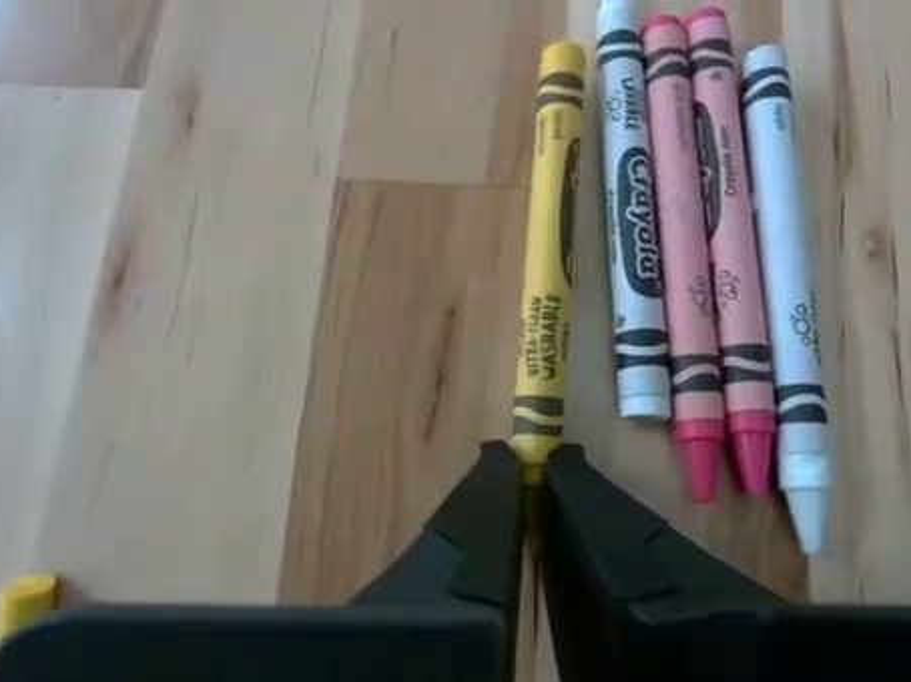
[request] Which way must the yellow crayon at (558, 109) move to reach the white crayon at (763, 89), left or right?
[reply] right
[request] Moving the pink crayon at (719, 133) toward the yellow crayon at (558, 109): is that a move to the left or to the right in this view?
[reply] left
